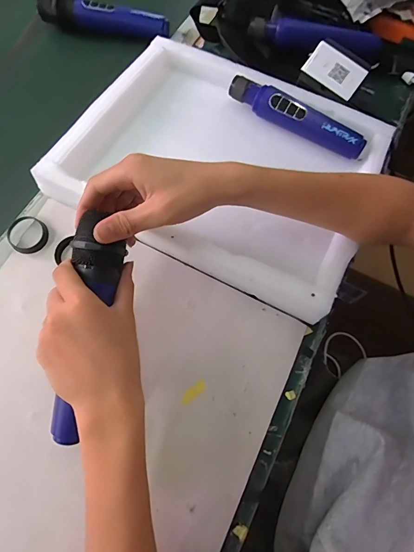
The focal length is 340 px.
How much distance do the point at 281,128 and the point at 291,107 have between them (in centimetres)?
2.8

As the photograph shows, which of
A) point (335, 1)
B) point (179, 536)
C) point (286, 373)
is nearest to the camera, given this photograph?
point (179, 536)

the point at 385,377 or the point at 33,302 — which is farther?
the point at 385,377

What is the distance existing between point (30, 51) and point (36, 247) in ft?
1.18

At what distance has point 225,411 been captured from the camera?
0.36 meters

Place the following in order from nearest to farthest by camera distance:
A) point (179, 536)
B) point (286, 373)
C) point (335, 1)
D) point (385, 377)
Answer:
point (179, 536) → point (286, 373) → point (385, 377) → point (335, 1)

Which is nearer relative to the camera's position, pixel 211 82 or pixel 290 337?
pixel 290 337

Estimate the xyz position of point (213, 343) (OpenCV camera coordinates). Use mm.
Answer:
(8, 76, 387)

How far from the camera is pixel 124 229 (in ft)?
0.95

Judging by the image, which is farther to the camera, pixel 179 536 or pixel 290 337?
pixel 290 337

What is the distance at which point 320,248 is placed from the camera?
38.6 cm

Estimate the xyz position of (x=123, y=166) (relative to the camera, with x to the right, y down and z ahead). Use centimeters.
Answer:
(-7.1, -9.3, 29.2)

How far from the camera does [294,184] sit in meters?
0.32

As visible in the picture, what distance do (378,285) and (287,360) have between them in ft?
1.15

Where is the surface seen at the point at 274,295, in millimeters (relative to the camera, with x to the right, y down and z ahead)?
(73, 21, 368)

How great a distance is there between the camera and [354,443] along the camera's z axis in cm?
40.5

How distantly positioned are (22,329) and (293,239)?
0.31 m

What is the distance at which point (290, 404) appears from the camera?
0.36 m

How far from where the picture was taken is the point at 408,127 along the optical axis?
0.70 meters

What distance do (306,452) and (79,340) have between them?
0.33 metres

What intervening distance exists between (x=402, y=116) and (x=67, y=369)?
574mm

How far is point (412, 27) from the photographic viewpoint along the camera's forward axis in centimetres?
53.9

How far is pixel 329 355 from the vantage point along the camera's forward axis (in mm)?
525
